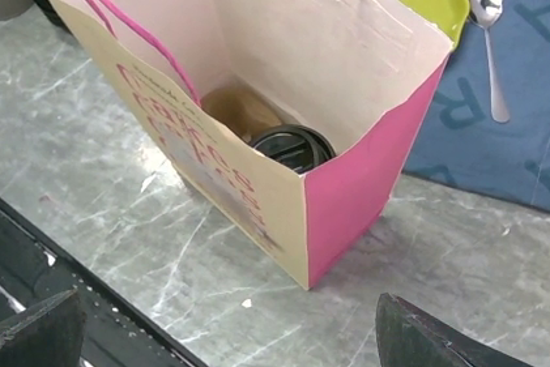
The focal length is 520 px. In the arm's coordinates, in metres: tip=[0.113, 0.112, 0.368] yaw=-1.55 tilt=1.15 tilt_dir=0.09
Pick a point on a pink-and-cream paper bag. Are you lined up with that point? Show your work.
Pink-and-cream paper bag: at (180, 16)
Spot straight below the gripper: (305, 360)
Offset right in the image ≈ -0.081 m
Offset up in the image ≈ 0.261 m
Image right, in the arm's axes = (cos(yaw), sin(yaw)) = (cos(-1.55), sin(-1.55)) = (0.021, -1.000)
Image up, in the arm's axes = (-sin(yaw), cos(yaw)) = (1.000, 0.021)
Move = offset right × image right + offset up × image up = -0.081 × (0.021, -1.000) + 0.261 × (1.000, 0.021) = (0.259, 0.086) m
Goal = tip + move = (0.113, 0.112) + (0.259, 0.086) = (0.372, 0.198) m
Length of the move = √(0.259² + 0.086²) = 0.273 m
Lined up (within 0.02 m)? 0.273 ≥ 0.02, so no
